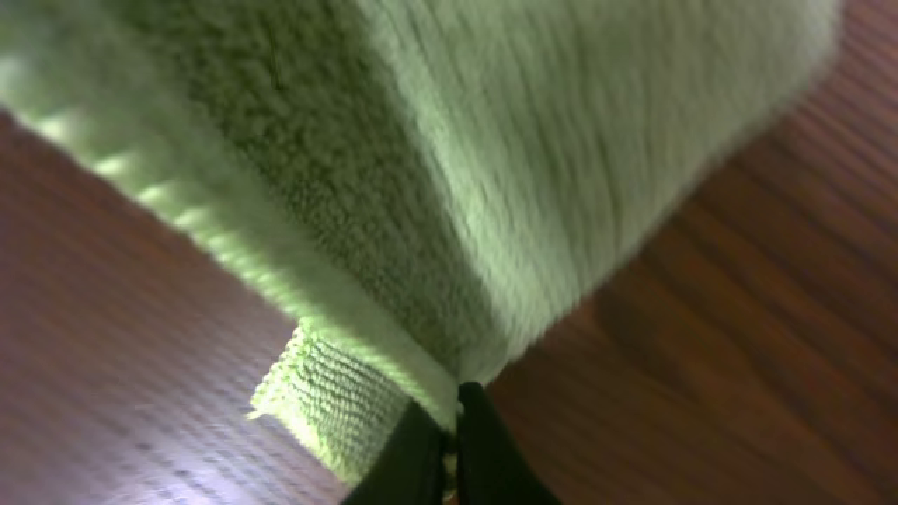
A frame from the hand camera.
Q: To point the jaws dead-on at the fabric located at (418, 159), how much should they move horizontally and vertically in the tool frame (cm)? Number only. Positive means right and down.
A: [-0.6, -4.6]
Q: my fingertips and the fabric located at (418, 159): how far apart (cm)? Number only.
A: 5.9
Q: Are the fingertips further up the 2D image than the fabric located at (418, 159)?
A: no
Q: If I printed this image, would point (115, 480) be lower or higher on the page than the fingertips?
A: lower
